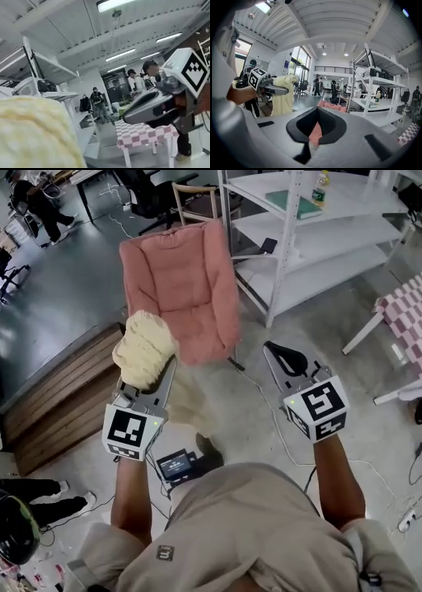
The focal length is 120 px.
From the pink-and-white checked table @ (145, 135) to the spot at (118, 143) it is 0.30 m.
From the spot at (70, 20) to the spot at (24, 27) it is 1.01 m.
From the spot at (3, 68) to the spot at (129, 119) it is 1.31 m.
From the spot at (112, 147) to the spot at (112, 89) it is 3.77 m.
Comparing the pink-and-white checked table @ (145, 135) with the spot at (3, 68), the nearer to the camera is the spot at (3, 68).
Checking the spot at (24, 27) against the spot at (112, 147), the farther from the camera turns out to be the spot at (112, 147).
